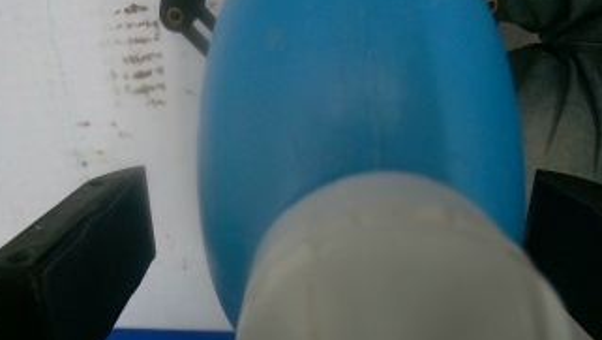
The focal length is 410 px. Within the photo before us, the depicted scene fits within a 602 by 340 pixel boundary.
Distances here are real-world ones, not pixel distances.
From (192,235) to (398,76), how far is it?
0.282 metres

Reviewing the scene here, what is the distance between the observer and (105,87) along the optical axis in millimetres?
295

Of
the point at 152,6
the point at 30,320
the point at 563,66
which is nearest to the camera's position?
the point at 30,320

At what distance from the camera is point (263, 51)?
3.11 inches

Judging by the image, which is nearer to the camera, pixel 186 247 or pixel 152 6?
pixel 152 6

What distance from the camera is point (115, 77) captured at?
29.2 centimetres

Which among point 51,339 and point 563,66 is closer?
point 51,339

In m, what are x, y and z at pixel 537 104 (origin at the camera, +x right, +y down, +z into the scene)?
(0.240, -0.067, 0.413)

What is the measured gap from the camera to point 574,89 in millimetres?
402

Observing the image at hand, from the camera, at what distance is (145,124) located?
0.302 metres

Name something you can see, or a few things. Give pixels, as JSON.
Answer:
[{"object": "white cap", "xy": [394, 290]}]

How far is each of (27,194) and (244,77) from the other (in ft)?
1.058

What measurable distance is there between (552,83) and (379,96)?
0.426m

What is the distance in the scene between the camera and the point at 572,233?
0.080 metres

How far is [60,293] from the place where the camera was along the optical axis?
0.064 metres

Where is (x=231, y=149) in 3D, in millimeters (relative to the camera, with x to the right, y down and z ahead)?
(-14, -4, 81)

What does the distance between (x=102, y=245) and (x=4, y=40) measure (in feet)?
0.971

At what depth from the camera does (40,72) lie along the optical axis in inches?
11.51
